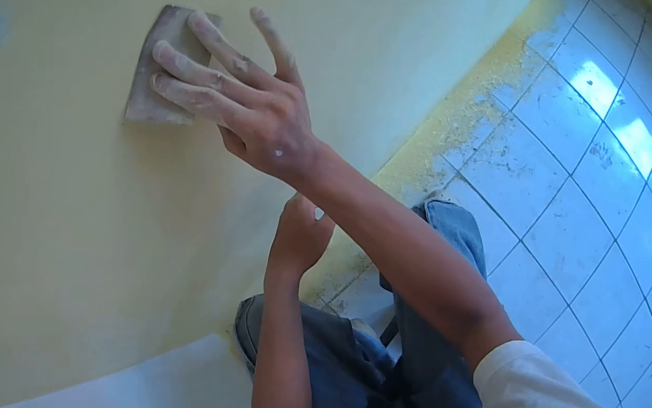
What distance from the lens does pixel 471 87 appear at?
957mm

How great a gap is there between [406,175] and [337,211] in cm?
71.3

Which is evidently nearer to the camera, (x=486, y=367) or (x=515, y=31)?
(x=486, y=367)

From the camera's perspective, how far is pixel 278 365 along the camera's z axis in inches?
14.06

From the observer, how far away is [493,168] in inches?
36.36

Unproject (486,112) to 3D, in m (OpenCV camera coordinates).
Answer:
(0.540, -0.309, 0.939)

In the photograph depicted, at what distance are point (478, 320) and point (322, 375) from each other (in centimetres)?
25.0

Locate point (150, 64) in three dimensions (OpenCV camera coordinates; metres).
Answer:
(-0.130, -0.112, 0.202)

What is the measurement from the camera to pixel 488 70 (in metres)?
0.944

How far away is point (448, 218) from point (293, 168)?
0.774 feet

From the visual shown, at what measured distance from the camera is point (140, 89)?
21.0cm

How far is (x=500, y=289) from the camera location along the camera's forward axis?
860mm

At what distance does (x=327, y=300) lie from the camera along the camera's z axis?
101.3 centimetres

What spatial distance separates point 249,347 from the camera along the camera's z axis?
416 mm

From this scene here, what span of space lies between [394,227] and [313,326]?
225mm

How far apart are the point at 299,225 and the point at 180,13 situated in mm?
278

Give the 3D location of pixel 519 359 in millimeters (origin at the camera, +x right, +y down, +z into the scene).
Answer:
(172, 126, 212)

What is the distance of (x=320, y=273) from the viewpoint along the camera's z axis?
103.3 centimetres

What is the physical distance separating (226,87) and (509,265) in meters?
0.955
